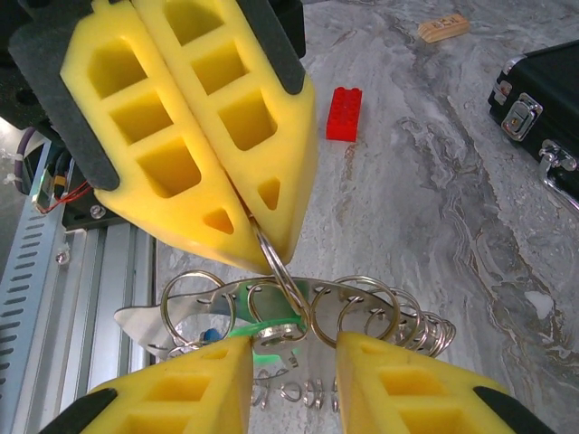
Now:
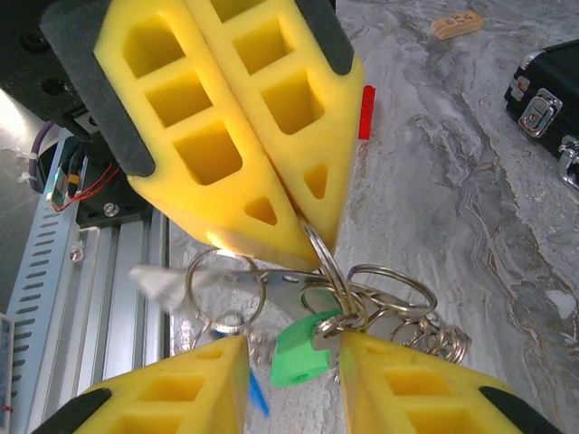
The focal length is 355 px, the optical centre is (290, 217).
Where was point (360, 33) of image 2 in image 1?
[348, 35]
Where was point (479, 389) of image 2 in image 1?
on the gripper
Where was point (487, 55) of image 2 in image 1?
[472, 58]
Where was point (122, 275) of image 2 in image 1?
[108, 278]
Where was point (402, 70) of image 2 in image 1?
[389, 72]
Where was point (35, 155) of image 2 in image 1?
[21, 157]
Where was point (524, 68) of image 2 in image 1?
[506, 73]
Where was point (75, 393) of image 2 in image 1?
[60, 396]
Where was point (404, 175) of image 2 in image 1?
[390, 178]
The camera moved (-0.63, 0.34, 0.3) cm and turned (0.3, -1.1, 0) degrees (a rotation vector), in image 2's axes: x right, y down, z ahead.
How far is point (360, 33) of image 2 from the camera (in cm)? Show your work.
In image 1: (348, 35)
Lens distortion: small
Corrected for the turn = (348, 35) rotated by (-0.3, 1.1, 0) degrees = (355, 37)
Parallax in x = 355 - 360 = -5 px, too small to triangulate
Depth by eye ≈ 49.3 cm
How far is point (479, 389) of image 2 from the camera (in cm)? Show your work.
In image 1: it moves with the camera, so can't triangulate
Depth by eye ≈ 6.2 cm
